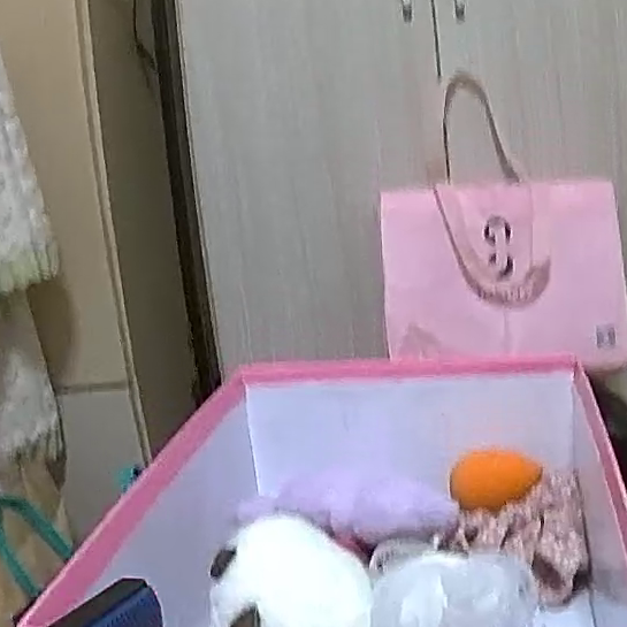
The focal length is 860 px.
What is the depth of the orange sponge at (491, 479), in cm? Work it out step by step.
Physical size ~ 5.3 cm
Endpoints: (449, 479), (541, 479)
Size in the image = 541 - 449 = 92 px
Distance = focal length * physical size / size in the image = 860 * 5.3 / 92 = 49.5 cm
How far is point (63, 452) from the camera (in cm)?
136.3
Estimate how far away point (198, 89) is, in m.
1.108
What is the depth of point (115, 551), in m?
0.325
